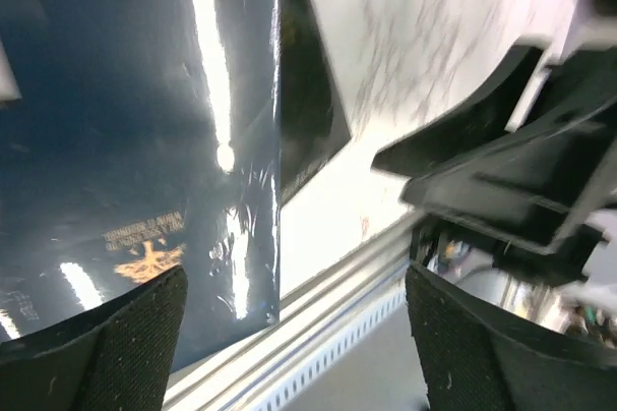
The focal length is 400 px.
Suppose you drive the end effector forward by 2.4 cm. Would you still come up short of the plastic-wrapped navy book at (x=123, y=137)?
yes

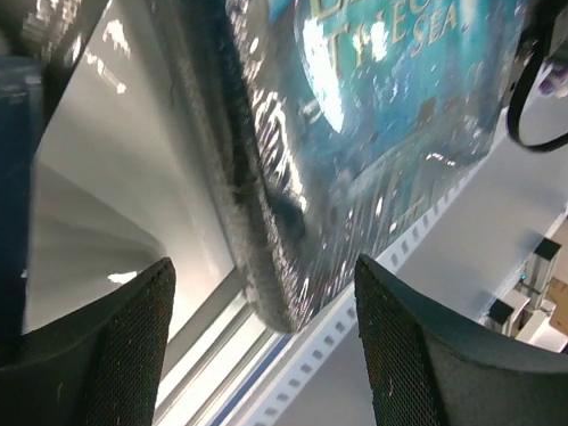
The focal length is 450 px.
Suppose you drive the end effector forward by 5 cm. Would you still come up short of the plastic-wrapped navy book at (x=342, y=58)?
no

